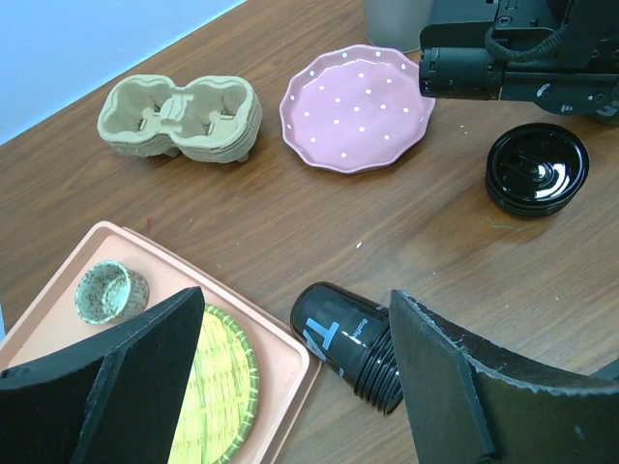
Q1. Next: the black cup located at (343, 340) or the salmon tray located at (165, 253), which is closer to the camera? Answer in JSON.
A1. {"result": "black cup"}

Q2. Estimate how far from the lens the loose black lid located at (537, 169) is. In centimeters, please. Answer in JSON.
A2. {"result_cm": 37.7}

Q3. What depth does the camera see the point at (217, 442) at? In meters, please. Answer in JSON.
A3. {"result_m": 0.361}

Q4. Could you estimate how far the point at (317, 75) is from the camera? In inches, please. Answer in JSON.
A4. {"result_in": 20.6}

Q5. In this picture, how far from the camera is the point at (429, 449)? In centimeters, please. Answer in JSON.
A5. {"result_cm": 9.8}

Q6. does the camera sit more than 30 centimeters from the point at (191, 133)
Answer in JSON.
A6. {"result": true}

